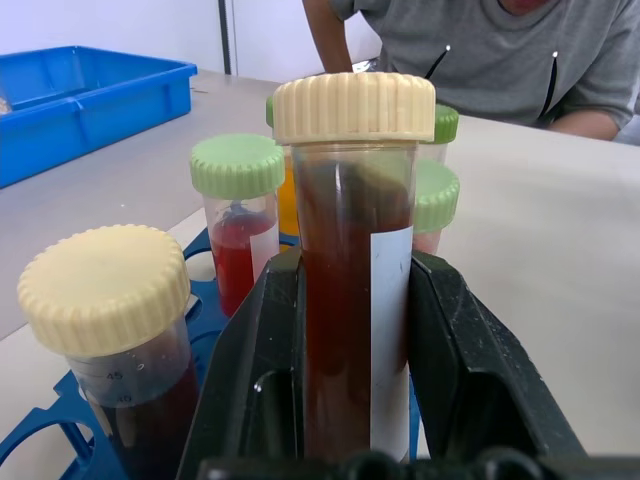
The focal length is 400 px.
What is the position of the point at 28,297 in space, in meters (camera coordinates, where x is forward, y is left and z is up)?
(0.082, 0.061, -0.012)

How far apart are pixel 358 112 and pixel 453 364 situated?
4.5cm

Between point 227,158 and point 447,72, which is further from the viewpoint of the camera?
point 447,72

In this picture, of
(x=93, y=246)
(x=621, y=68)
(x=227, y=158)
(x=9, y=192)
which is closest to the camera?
(x=93, y=246)

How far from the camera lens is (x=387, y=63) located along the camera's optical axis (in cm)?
85.3

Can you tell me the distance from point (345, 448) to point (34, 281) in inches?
3.14

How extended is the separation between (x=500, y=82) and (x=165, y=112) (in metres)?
0.58

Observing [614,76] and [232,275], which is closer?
[232,275]

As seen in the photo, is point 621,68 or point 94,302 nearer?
point 94,302

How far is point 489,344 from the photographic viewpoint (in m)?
0.06

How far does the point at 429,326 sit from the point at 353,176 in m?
0.03

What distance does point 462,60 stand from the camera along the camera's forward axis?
0.72m

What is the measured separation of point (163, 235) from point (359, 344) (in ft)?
0.18

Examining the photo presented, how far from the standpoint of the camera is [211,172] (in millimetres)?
135

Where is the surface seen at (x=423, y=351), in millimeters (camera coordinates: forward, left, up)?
(74, -19, -21)

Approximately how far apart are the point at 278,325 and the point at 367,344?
0.02 metres

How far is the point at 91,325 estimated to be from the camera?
0.08 metres

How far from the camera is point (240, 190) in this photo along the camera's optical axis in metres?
0.14

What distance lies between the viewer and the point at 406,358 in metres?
0.09

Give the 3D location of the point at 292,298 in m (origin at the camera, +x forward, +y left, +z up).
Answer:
(0.071, 0.005, -0.010)

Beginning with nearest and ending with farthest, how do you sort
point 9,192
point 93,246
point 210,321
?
point 93,246, point 210,321, point 9,192

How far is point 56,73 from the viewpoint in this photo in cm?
54.9

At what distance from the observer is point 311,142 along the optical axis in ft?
0.24
